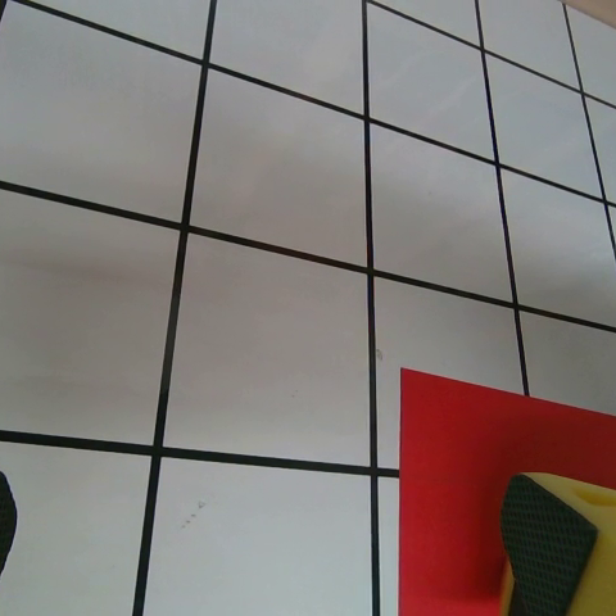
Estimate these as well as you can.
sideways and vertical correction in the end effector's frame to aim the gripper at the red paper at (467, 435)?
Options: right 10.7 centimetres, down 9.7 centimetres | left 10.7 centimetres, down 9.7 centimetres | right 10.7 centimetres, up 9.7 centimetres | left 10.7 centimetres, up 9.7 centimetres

right 10.7 centimetres, down 9.7 centimetres

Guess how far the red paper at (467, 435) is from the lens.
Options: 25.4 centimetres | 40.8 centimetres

25.4 centimetres

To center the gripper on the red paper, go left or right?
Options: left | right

right

